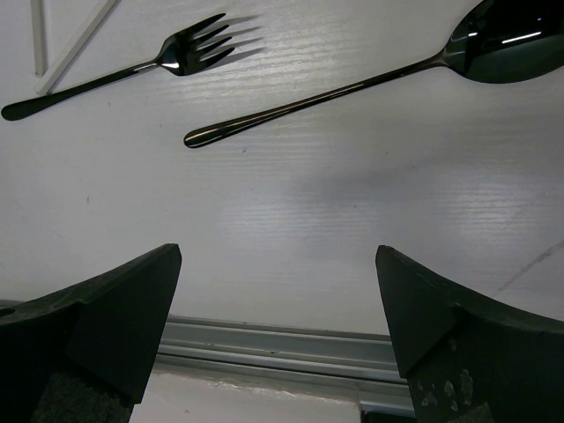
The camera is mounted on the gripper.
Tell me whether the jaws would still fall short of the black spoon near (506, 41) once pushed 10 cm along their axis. No.
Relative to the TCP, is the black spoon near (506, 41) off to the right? Yes.
